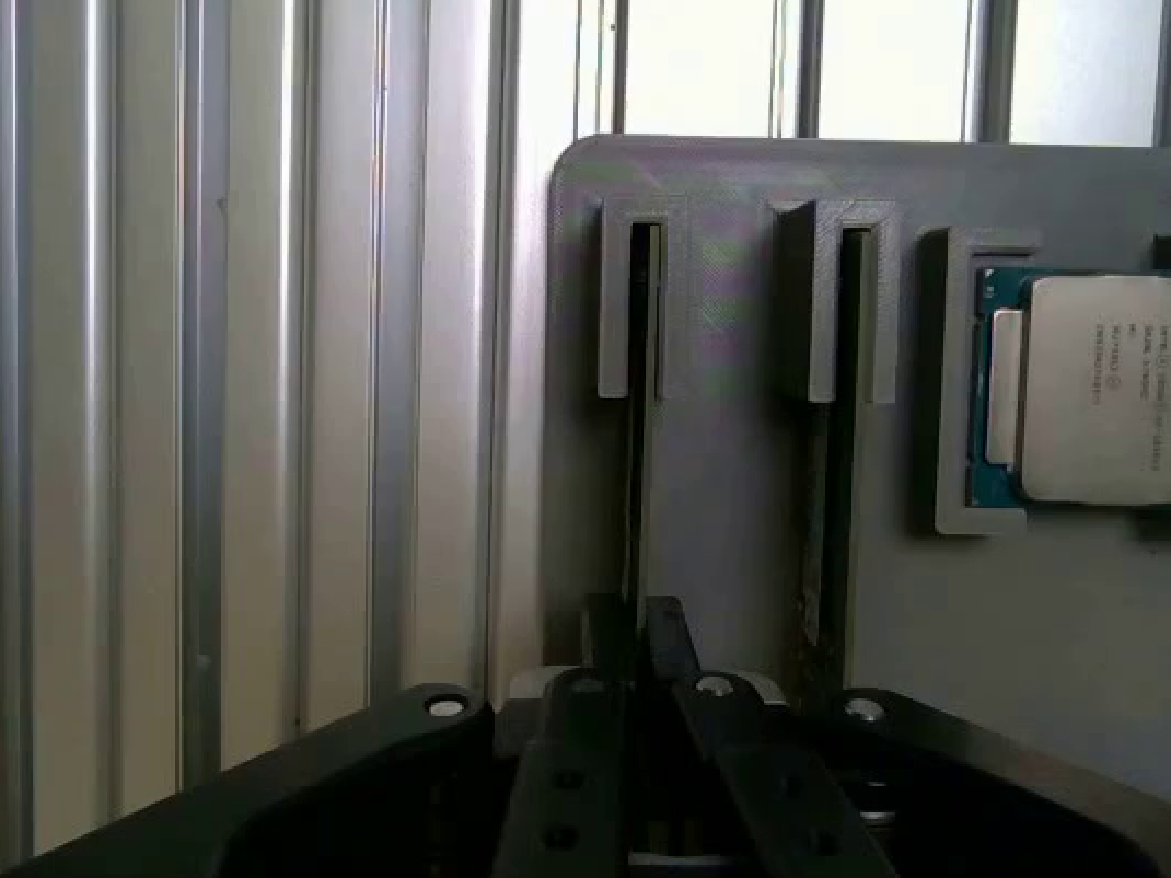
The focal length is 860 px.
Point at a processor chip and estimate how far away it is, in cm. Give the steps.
Pixel: (1123, 349)
Edges: (1117, 504), (1132, 276)
Size in the image = √((1132 - 1117)² + (504 - 276)²) = 228 px
Real size ≈ 4.2 cm
Distance = focal length · real size / size in the image = 860 · 4.2 / 228 = 15.8 cm
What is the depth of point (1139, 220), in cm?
16.9
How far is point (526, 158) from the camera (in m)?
0.175
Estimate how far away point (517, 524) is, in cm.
17.8
